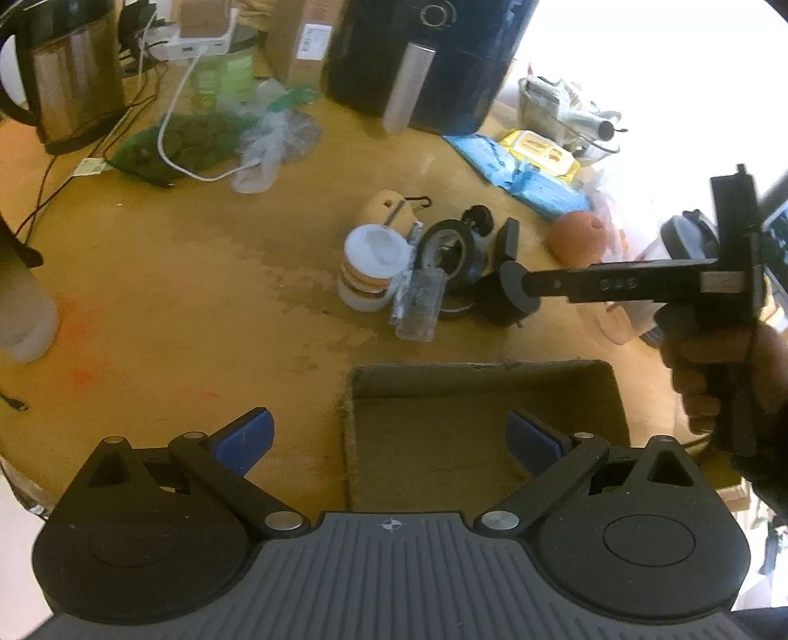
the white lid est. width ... 5.3 centimeters
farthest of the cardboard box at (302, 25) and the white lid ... the cardboard box
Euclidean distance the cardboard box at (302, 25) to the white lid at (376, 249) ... 37.6 centimeters
